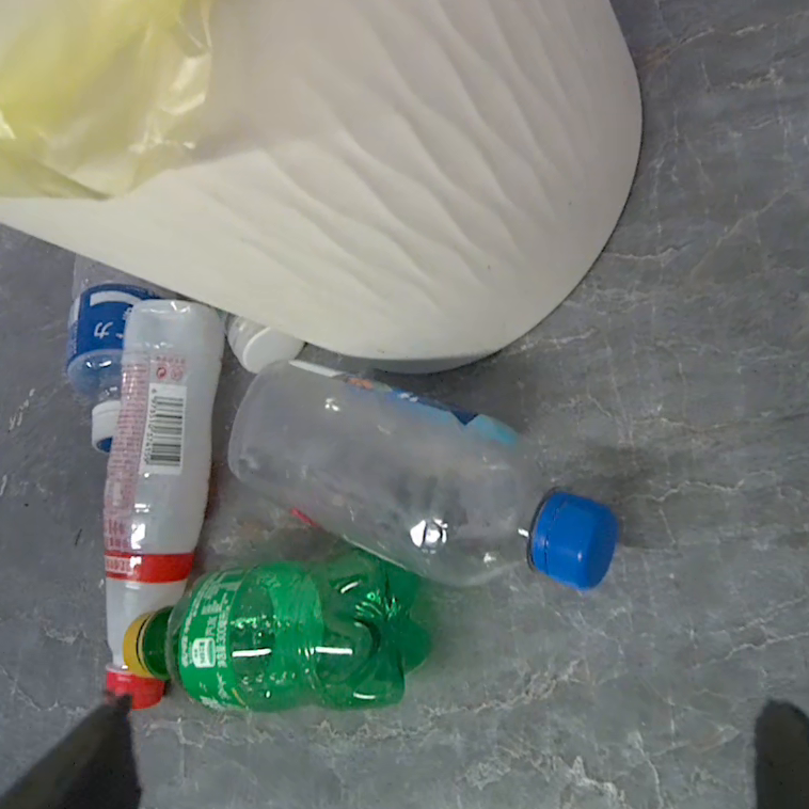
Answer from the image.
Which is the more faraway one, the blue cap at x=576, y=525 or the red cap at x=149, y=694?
red cap

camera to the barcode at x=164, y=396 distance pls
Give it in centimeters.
39.7

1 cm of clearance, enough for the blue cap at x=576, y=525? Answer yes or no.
No

